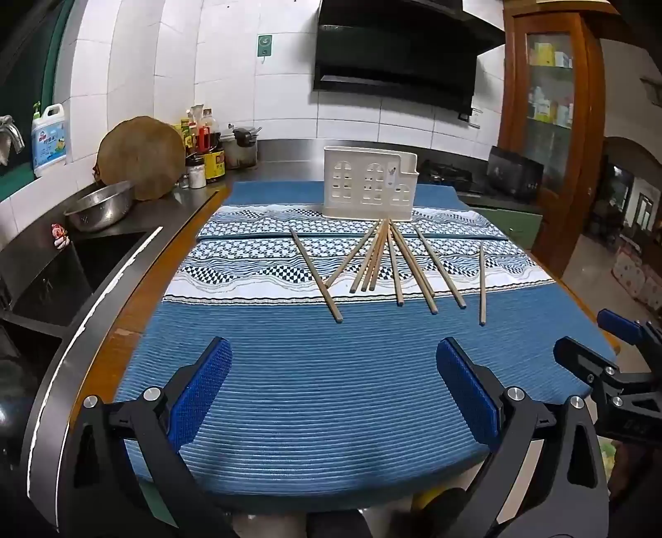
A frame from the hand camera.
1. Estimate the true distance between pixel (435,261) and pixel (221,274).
32.9 centimetres
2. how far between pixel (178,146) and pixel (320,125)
75.5 centimetres
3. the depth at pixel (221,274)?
33.8 centimetres
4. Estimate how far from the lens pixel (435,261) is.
39.3 centimetres
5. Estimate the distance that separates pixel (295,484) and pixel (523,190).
141.9 centimetres
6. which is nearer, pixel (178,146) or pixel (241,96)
pixel (178,146)
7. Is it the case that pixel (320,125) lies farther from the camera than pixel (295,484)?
yes
